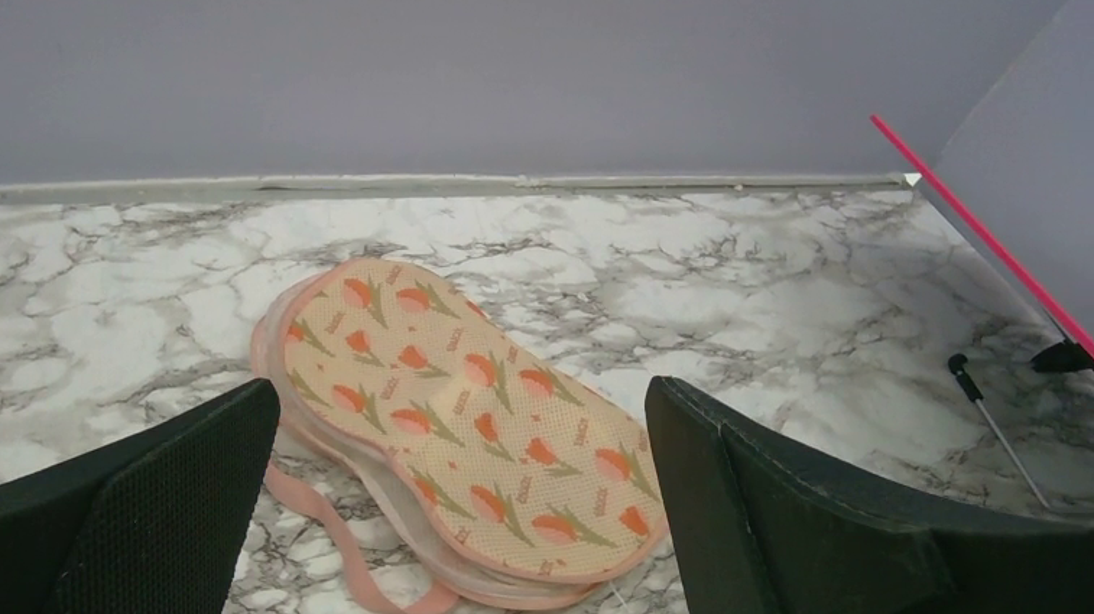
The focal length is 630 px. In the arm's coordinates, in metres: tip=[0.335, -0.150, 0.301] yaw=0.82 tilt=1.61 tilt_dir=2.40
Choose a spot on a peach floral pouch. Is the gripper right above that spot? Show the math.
Peach floral pouch: at (500, 463)
Where the gripper would land: below the picture
Error right in the picture: about 0.059 m
Error up in the picture: about 0.127 m
Picture right, in the arm's axes = (cos(yaw), sin(yaw)) = (cos(0.82), sin(0.82)) = (0.682, 0.731)
Picture up, in the arm's axes = (-sin(yaw), cos(yaw)) = (-0.731, 0.682)
Move = error right * picture right + error up * picture up = 0.059 * (0.682, 0.731) + 0.127 * (-0.731, 0.682) = (-0.053, 0.130) m
New position = tip + move = (0.335, -0.150) + (-0.053, 0.130) = (0.282, -0.020) m
Length of the move = sqrt((-0.053)^2 + 0.130^2) = 0.140 m
Lined up (within 0.02 m)? 0.140 >= 0.02, so no
